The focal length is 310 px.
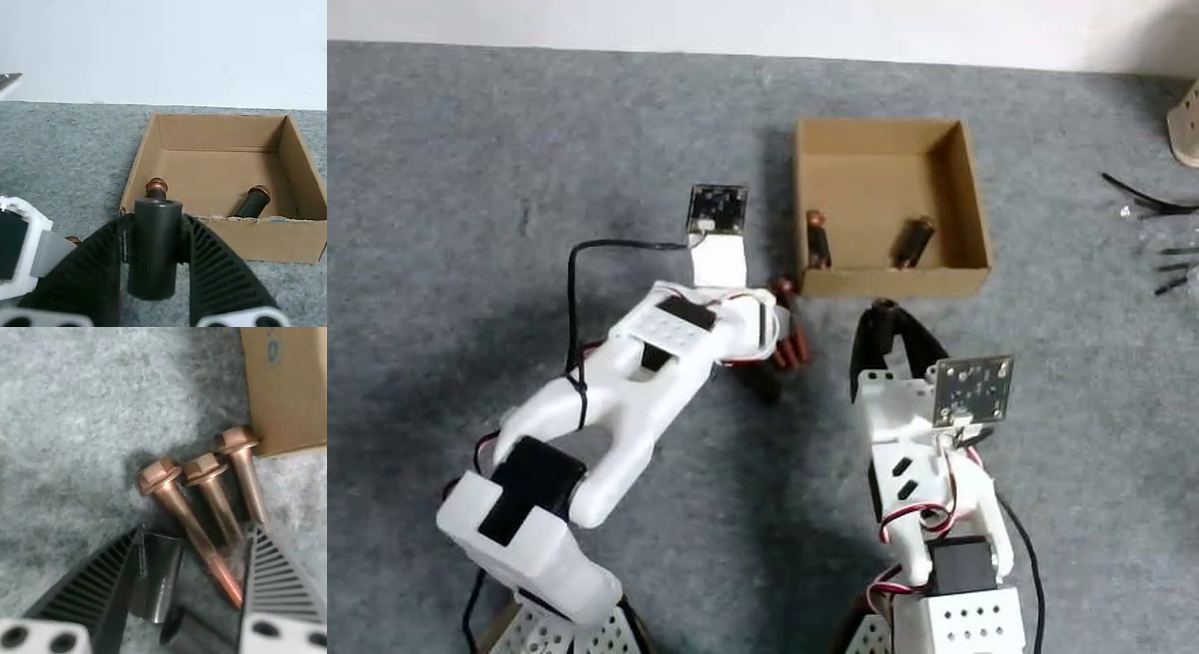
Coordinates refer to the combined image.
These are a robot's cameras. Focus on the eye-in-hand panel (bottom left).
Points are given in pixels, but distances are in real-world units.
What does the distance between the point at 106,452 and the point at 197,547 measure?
0.187ft

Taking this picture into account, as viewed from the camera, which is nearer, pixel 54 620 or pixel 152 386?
pixel 54 620

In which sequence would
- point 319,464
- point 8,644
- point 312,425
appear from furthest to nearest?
point 319,464, point 312,425, point 8,644

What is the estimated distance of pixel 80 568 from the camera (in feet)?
0.339

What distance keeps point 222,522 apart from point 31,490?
8.2 centimetres

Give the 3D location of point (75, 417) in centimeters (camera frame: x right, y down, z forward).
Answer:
(-3.9, -3.2, 13.4)

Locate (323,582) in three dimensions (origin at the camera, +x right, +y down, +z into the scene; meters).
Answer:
(0.075, 0.043, 0.147)

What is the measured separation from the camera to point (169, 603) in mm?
124

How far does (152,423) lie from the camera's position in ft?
0.458

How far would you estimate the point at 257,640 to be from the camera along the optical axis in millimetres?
70

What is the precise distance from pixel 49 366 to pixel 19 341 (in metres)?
0.017

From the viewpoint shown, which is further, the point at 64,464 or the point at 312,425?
the point at 64,464

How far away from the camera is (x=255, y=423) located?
14.3 centimetres

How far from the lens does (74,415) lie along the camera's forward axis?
0.134m

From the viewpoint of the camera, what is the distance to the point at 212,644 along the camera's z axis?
0.125 metres

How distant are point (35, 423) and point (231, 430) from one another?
0.084m

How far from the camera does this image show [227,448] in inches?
5.22

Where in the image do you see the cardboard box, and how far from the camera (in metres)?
(295, 389), 0.113 metres
